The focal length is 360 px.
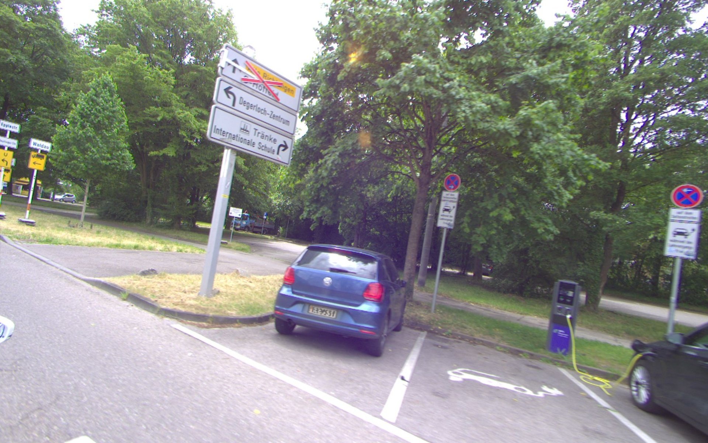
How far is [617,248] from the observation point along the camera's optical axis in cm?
1189

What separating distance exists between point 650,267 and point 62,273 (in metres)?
34.3

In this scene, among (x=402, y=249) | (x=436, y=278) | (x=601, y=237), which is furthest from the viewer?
(x=402, y=249)

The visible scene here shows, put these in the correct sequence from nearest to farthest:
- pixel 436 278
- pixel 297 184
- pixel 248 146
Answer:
pixel 248 146, pixel 297 184, pixel 436 278

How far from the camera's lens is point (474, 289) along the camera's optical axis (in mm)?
16555

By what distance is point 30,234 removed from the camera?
11307 millimetres

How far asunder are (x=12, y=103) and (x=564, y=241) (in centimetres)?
3616

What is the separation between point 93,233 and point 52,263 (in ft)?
26.6

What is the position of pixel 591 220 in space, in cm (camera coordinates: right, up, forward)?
(871, 37, 1345)

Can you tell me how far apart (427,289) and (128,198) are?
2567 cm

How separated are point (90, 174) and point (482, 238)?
16.3 m

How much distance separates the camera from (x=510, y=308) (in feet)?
42.0

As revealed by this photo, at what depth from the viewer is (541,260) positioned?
561 inches

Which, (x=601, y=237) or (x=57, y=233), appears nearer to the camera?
(x=57, y=233)

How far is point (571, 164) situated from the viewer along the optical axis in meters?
8.19

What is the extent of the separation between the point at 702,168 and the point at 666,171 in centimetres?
243

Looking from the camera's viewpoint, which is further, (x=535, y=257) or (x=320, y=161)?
(x=535, y=257)

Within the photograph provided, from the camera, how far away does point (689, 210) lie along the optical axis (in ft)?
21.5

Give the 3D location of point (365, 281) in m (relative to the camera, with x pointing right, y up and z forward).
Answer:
(0.13, -0.64, 4.92)

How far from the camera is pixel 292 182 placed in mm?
9793

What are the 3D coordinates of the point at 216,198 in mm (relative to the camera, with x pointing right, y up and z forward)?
(-14378, 3300, 37689)

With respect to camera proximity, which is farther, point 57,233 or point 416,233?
point 57,233

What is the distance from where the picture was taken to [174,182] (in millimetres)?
24343
